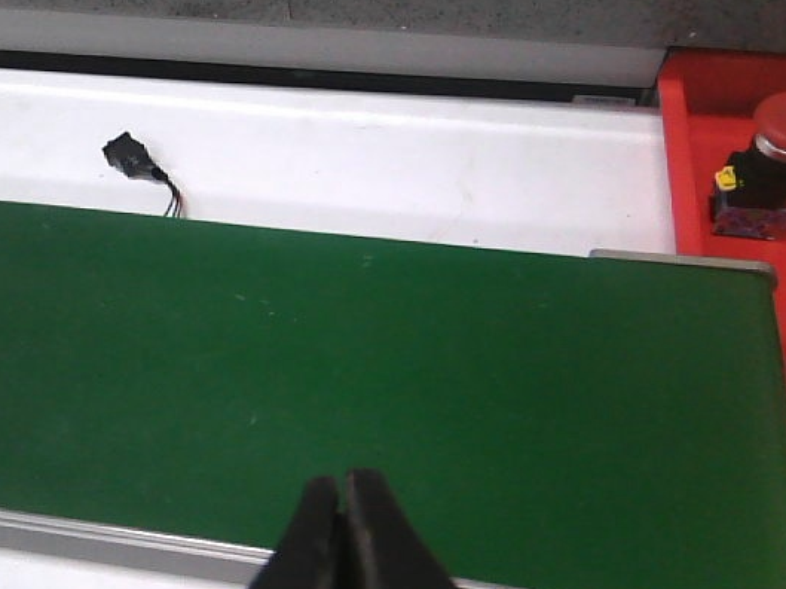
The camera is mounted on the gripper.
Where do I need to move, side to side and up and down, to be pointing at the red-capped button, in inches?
Approximately 8.4 inches to the right and 1.7 inches up.
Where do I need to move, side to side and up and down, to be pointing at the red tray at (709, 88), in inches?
Approximately 8.7 inches to the right and 2.1 inches up.
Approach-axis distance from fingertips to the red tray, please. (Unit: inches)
Close to 14.1 inches.
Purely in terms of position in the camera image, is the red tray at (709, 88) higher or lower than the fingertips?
The red tray at (709, 88) is higher in the camera image.
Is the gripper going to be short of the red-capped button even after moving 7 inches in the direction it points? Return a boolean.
True
